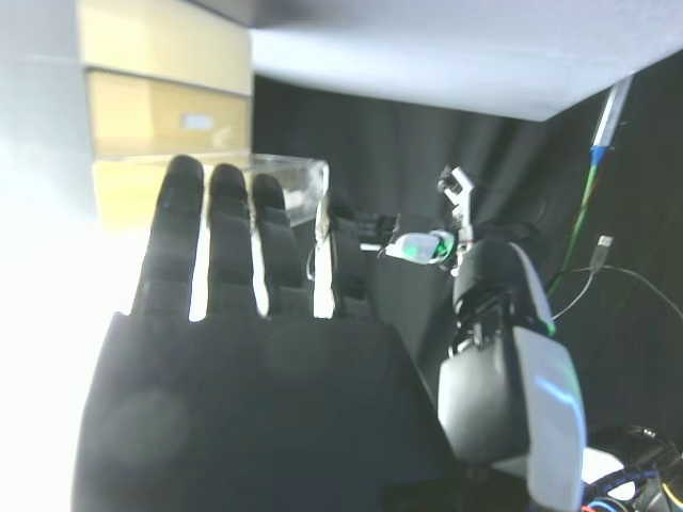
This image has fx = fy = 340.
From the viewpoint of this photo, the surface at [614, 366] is 90.1 cm away.
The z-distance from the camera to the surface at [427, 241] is 41.1 cm.
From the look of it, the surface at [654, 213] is 77.1 cm from the camera.
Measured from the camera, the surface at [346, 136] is 91.4 cm away.
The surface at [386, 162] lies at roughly 90.5 cm from the camera.
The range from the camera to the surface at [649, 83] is 69.5 cm.
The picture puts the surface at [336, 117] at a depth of 90.6 cm.
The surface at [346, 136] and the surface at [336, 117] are 5.4 cm apart.
